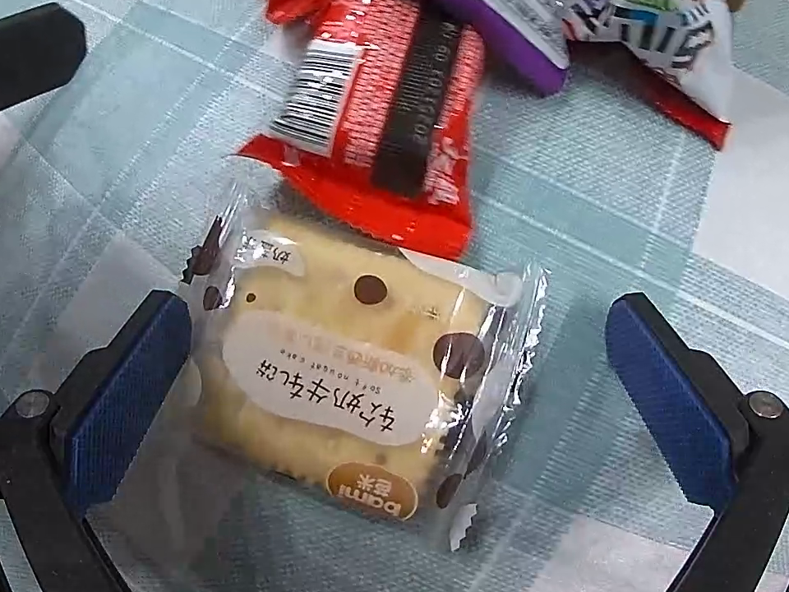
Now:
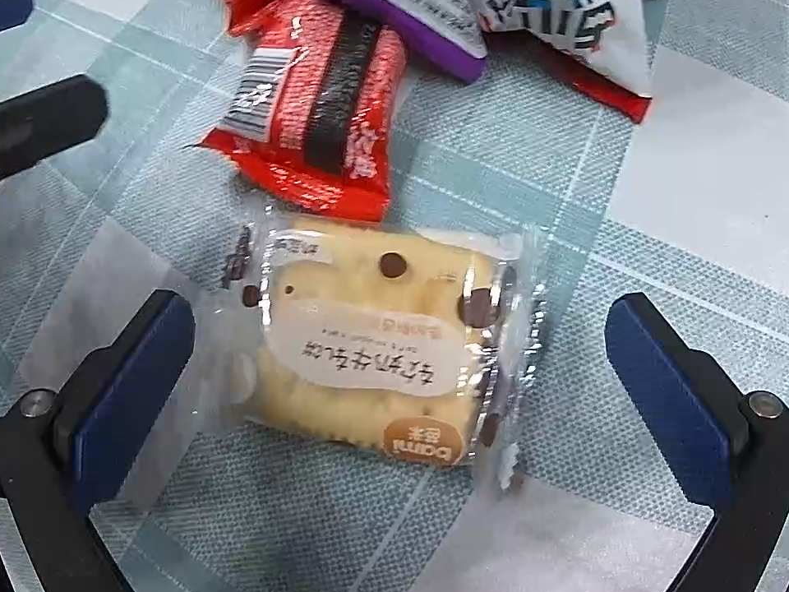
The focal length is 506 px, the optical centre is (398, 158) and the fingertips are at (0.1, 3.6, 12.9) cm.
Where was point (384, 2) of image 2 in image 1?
out of view
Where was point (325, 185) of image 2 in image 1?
[396, 210]
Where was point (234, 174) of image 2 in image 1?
[275, 188]
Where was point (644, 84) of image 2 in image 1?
[723, 108]
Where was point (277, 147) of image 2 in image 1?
[340, 163]
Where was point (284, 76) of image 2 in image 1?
[351, 78]
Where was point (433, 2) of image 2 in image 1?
[524, 2]
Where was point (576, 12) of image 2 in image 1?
[681, 30]
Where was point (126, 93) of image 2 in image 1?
[139, 82]
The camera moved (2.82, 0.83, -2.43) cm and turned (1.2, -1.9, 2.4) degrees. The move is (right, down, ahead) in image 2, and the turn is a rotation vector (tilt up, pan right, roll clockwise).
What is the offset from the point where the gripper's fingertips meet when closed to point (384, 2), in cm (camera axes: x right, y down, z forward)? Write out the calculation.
Match in image 1: out of view, so can't triangulate
Depth by eye ≈ 16.0 cm
Right of the camera ≈ -0.5 cm
Down from the camera ≈ -5.1 cm
Offset = (right, down, depth) - fingertips = (-0.5, -5.1, 16.0) - (0.1, 3.6, 12.9) = (-0.6, -8.7, 3.1) cm
Would closing now pinch that exact spot? no
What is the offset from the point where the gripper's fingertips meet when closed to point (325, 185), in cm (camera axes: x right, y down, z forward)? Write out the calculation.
Match in image 1: (396, 210)
Lens distortion: small
Without the rotation = (396, 210) rotated by (-1.2, 1.9, -2.4) degrees = (415, 220)
Disparity in x = 415 - 325 = 90 px
Pixels from centre = 415 - 398 = 17 px
Depth = (focal length · move right - pixels from centre · move ahead) / disparity = (506 · 2.82 - 17 · (-2.43)) / 90 = (1426.92 - (-41.31)) / 90 = 1468.23 / 90 = 16.3 cm
Right of the camera = (x - centre x) · depth / focal length = (325 - 398) · 16.3 / 506 = -2.4 cm
Down from the camera = (y - centre y) · depth / focal length = (185 - 158) · 16.3 / 506 = 0.9 cm
Offset = (right, down, depth) - fingertips = (-2.4, 0.9, 16.3) - (0.1, 3.6, 12.9) = (-2.5, -2.7, 3.4) cm
Would closing now pinch that exact spot? no
